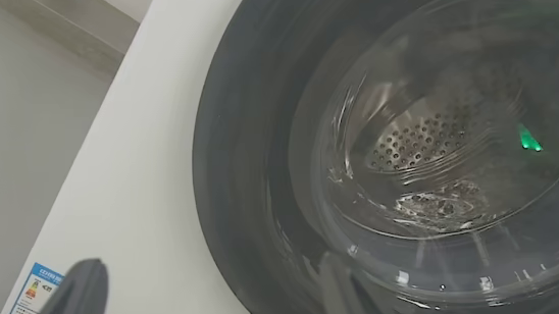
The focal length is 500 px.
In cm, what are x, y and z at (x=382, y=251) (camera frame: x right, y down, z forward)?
(10.6, 9.9, 52.2)

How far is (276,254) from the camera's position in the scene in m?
0.445

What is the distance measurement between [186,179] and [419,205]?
0.771 ft

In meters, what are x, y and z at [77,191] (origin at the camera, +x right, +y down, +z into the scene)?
(-0.183, 0.031, 0.439)

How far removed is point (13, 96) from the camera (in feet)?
3.009

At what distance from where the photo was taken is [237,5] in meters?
0.374

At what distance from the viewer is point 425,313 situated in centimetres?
49.7

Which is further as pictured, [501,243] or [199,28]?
[501,243]

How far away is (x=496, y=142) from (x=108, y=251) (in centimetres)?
37.6

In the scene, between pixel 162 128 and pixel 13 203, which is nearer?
pixel 162 128

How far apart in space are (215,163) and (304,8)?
0.133 metres

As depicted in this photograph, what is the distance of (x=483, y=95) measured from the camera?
1.478 ft

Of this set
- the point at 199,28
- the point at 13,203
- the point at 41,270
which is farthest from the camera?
the point at 13,203

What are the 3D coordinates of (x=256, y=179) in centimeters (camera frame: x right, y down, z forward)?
(-1.9, 2.0, 41.6)

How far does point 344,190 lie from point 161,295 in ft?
0.702

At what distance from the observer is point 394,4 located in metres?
0.378

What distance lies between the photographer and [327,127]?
44.6 centimetres

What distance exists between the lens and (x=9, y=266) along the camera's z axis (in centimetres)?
60.8

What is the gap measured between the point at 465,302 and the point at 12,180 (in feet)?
2.137

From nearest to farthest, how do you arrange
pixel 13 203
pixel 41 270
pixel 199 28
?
pixel 199 28 → pixel 41 270 → pixel 13 203

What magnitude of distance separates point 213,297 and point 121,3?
1.010 metres

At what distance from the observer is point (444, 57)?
0.430 metres

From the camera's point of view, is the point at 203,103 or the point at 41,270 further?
the point at 41,270
